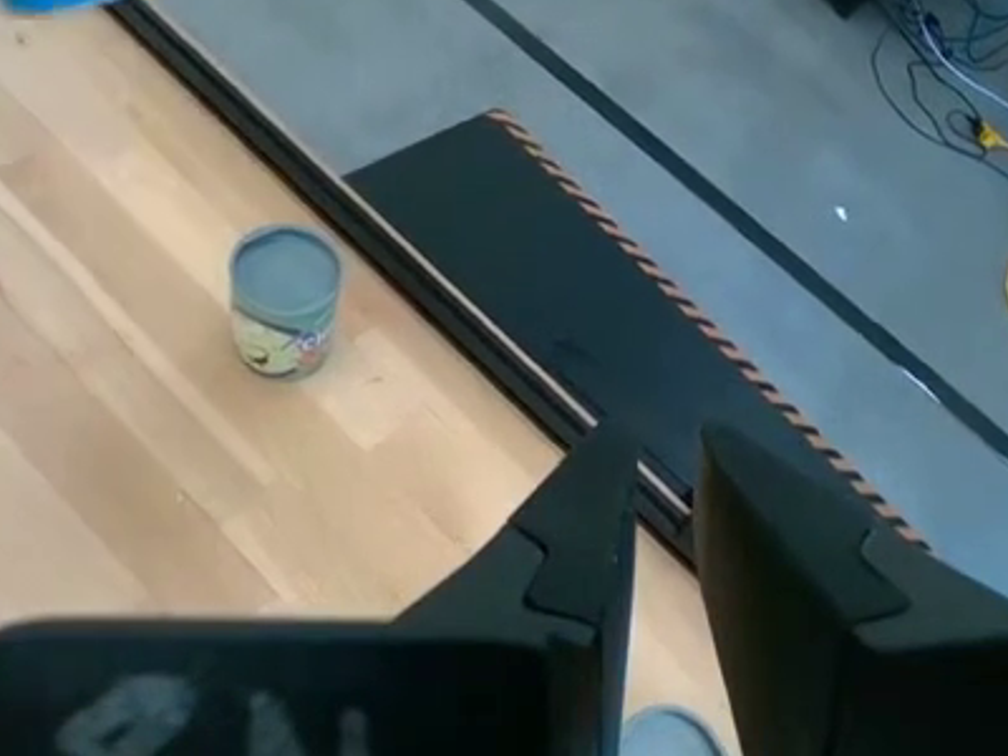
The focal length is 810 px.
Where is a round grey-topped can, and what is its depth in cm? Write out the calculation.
Location: (283, 260)
Edge pixels: (286, 225), (286, 376)
Apparent size = 376 - 225 = 151 px
Actual size: about 9.7 cm
Depth = focal length * actual size / apparent size = 810 * 9.7 / 151 = 52.0 cm
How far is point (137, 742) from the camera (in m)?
0.034
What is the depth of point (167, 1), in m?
1.729
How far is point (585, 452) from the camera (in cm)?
9.6
